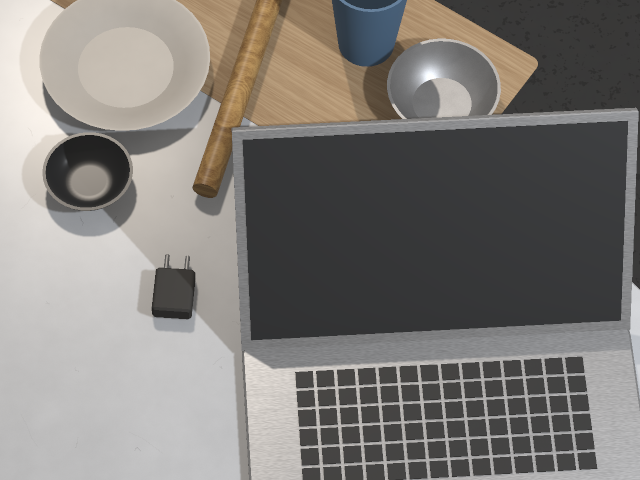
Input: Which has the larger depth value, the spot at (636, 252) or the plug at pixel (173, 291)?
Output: The spot at (636, 252)
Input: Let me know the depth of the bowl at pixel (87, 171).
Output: ~7.6 ft
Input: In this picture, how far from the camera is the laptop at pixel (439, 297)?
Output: ~7.2 ft
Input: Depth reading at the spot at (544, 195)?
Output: ~7.1 ft
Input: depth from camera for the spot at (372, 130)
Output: ~7.0 ft
